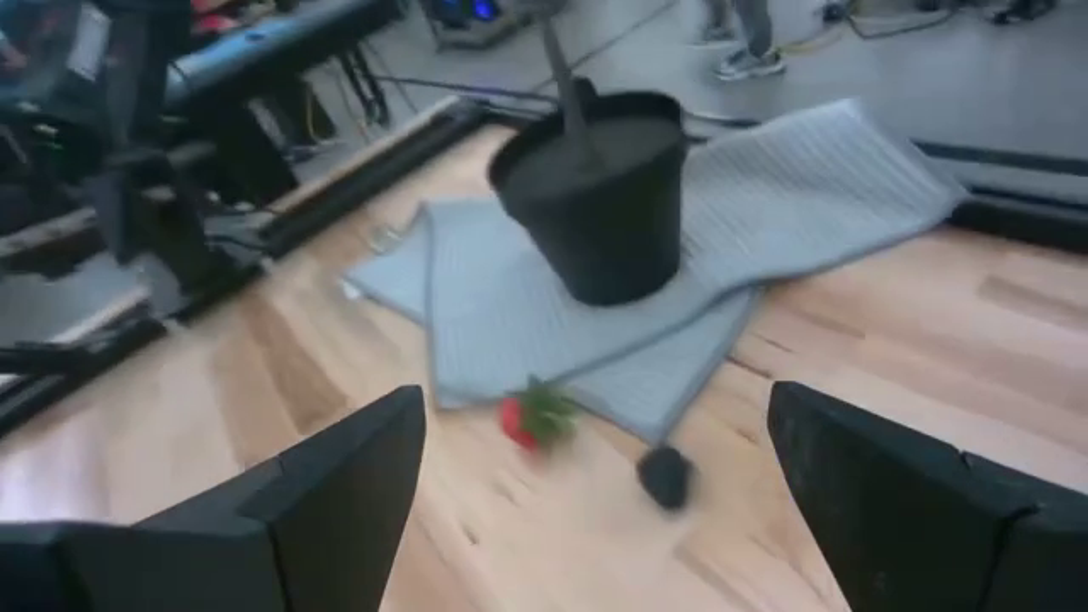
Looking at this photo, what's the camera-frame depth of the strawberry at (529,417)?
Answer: 28.0 cm.
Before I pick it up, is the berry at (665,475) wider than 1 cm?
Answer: Yes.
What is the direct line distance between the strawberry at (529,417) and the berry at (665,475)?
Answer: 7.5 cm.
